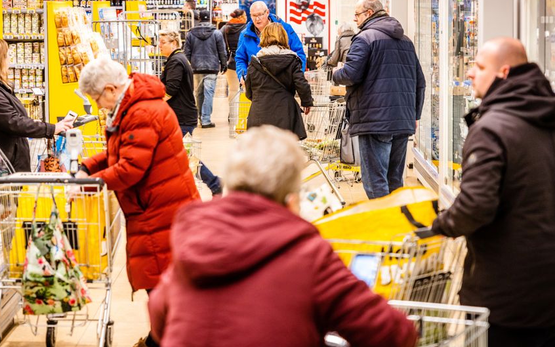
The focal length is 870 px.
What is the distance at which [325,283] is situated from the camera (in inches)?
81.5

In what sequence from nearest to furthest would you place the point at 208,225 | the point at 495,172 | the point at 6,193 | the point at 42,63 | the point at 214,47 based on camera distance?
the point at 208,225 < the point at 495,172 < the point at 6,193 < the point at 42,63 < the point at 214,47

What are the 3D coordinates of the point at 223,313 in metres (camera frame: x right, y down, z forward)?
(-0.13, 0.33, 2.04)

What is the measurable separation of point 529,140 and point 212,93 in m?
11.8

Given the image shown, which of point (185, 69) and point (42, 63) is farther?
point (42, 63)

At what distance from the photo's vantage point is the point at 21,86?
1065 cm

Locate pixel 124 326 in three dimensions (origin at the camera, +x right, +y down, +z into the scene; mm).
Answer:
(-952, 958, 5413)

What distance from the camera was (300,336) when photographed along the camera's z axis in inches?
80.8

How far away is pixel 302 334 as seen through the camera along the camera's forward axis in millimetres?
2055

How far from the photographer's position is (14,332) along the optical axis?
5.27 meters

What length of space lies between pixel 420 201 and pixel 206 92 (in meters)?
11.6

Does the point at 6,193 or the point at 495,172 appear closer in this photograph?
the point at 495,172

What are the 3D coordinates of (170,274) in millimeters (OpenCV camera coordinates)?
(-284, 269, 2311)

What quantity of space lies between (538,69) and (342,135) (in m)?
5.34

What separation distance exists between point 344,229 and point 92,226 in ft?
5.61

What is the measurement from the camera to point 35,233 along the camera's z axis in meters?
4.11

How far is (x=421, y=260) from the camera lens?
118 inches

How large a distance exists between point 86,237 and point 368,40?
10.2ft

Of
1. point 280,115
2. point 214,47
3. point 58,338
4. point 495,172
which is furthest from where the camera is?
point 214,47

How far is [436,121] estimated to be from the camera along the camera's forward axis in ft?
29.1

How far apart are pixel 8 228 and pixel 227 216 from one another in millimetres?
2534

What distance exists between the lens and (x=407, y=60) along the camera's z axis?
6749 mm
